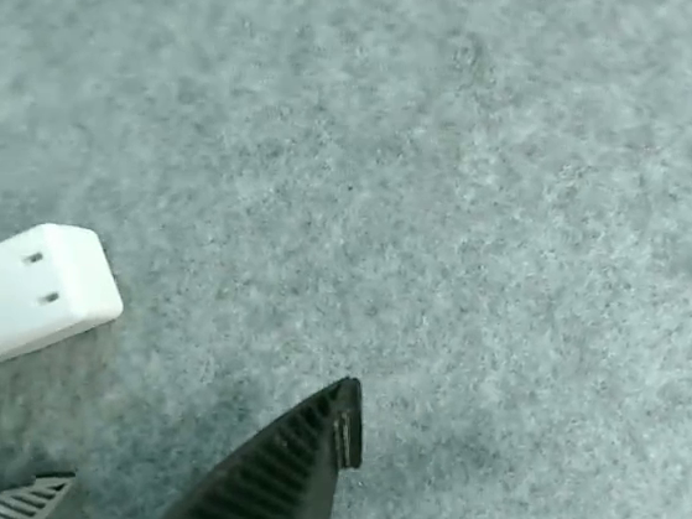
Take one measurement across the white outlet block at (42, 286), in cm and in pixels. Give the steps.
Actual size ≈ 3.2 cm
Edges: (22, 232), (62, 339)
Size in pixels = √((62 − 22)² + (339 − 232)²) = 114 px
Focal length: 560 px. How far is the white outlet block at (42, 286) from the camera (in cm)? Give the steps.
Distance from the camera = focal length × actual size ÷ size in pixels = 560 × 3.2 ÷ 114 = 15.7 cm
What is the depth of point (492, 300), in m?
0.178
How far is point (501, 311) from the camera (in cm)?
17.8
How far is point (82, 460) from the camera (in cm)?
16.9
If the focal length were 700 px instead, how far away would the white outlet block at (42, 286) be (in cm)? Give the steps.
Distance from the camera = focal length × actual size ÷ size in pixels = 700 × 3.2 ÷ 114 = 19.6 cm
